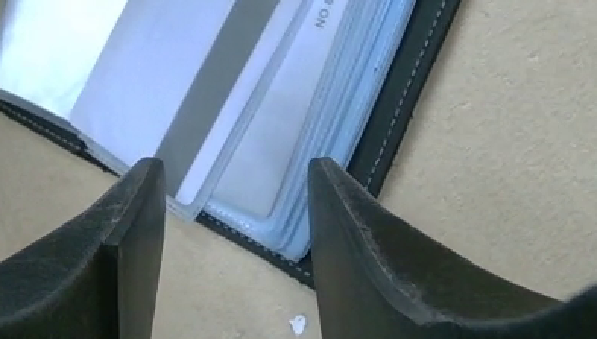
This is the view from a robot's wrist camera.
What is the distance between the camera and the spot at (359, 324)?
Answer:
around 3.4 inches
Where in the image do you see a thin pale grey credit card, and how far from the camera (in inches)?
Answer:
(231, 55), 7.9 inches
